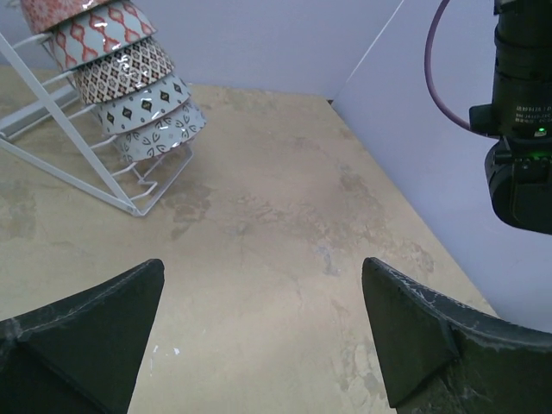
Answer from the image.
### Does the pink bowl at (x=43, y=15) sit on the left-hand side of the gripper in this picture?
yes

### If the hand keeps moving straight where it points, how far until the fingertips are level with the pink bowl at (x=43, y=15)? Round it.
26 cm

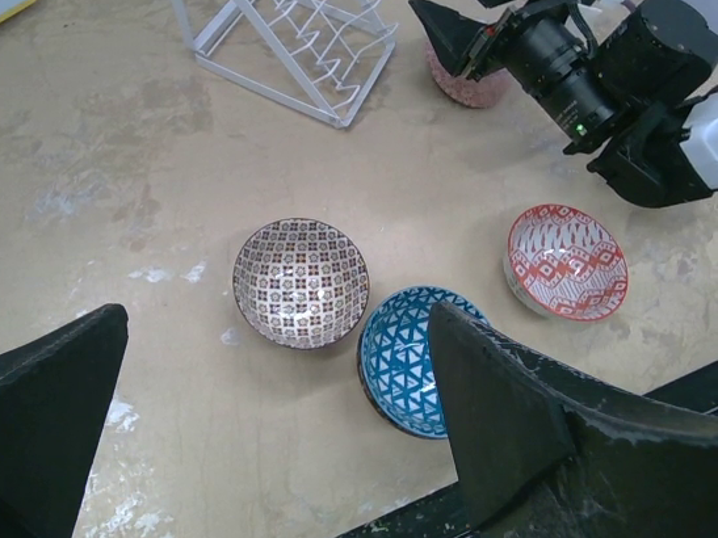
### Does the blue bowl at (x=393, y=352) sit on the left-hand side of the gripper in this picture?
no

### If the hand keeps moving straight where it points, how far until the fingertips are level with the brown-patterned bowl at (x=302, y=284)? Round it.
20 cm

